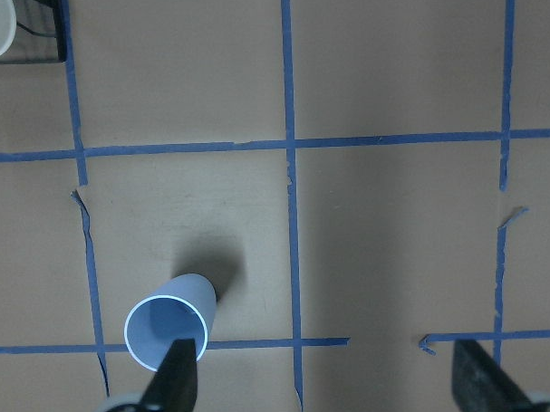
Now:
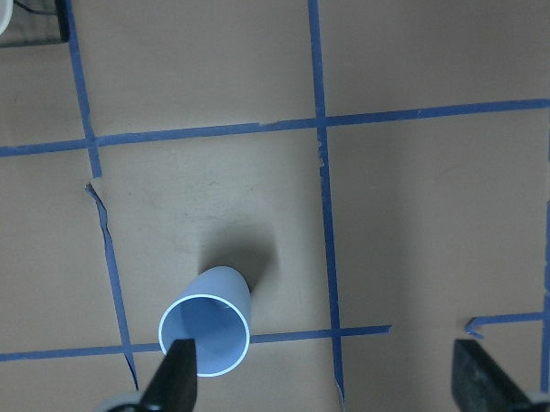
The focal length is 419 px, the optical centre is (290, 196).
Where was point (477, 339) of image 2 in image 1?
[431, 355]
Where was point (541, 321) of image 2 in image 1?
[492, 341]
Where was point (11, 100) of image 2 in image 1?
[9, 111]
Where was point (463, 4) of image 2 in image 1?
[421, 45]
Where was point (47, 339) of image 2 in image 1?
[26, 334]
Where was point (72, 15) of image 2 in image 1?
[69, 39]
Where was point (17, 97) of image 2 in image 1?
[15, 108]
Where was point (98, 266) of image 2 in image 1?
[78, 268]
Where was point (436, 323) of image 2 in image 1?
[393, 338]
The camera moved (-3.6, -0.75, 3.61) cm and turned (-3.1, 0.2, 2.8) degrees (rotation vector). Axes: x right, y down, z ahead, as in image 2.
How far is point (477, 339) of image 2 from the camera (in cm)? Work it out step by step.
In image 1: (431, 355)
Lens distortion: small
Corrected for the turn = (431, 355) rotated by (3.1, -0.2, -2.8) degrees = (434, 323)
Parallax in x = 434 − 477 = -43 px
Pixels from centre = 434 − 290 = 144 px
Depth = (focal length × move right − pixels from centre × move ahead) ÷ parallax = (419 × (-3.6) − 144 × 3.61) ÷ (-43) = (-1508.4 − 519.84) ÷ (-43) = -2028.24 ÷ (-43) = 47.2 cm
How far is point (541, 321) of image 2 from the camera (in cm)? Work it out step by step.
In image 1: (492, 341)
Lens distortion: small
Corrected for the turn = (492, 341) rotated by (3.1, -0.2, -2.8) degrees = (493, 306)
Parallax in x = 493 − 541 = -48 px
Pixels from centre = 493 − 290 = 203 px
Depth = (focal length × move right − pixels from centre × move ahead) ÷ parallax = (419 × (-3.6) − 203 × 3.61) ÷ (-48) = (-1508.4 − 732.83) ÷ (-48) = -2241.23 ÷ (-48) = 46.7 cm
